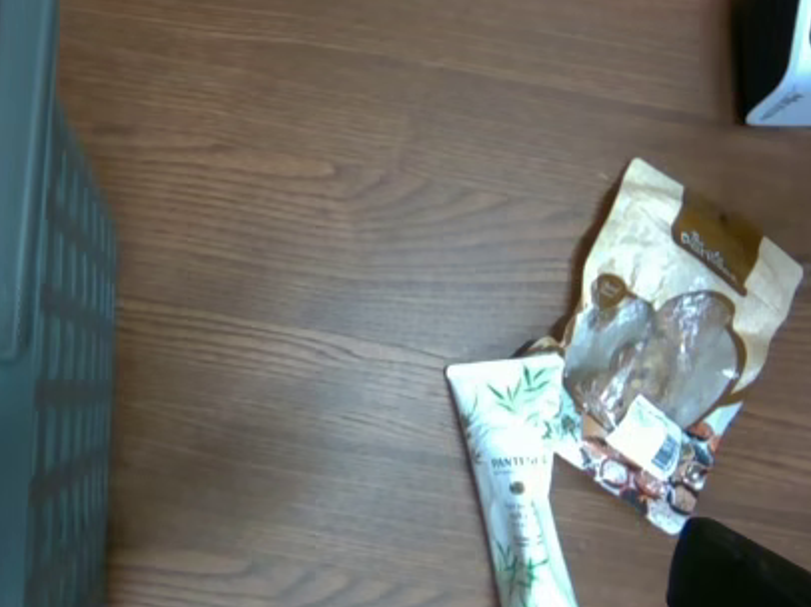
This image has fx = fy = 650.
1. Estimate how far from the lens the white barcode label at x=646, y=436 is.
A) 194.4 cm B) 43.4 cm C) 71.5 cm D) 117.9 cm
B) 43.4 cm
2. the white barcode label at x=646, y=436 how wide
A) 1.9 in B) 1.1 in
A) 1.9 in
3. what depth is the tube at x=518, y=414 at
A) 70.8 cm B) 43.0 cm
B) 43.0 cm
